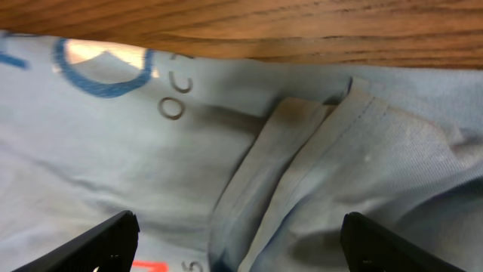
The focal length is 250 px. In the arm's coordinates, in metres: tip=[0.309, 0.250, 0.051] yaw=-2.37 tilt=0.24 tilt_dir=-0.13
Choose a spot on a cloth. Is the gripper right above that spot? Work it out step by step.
Cloth: pixel (242, 148)
Where the gripper would land: (250, 179)
Offset right in the picture ~ -0.006 m
Offset up in the picture ~ 0.015 m
Picture right, in the arm's axes = (cos(yaw), sin(yaw)) = (cos(-2.37), sin(-2.37)) = (-0.717, -0.697)
Picture up, in the arm's axes = (-sin(yaw), cos(yaw)) = (0.697, -0.717)
Move = offset right * picture right + offset up * picture up = -0.006 * (-0.717, -0.697) + 0.015 * (0.697, -0.717) = (0.015, -0.007) m
Goal = tip + move = (0.309, 0.250) + (0.015, -0.007) = (0.324, 0.243) m
Distance to move = sqrt(0.015**2 + (-0.007)**2) = 0.017 m
Lined up (within 0.02 m)? 0.017 < 0.02, so yes
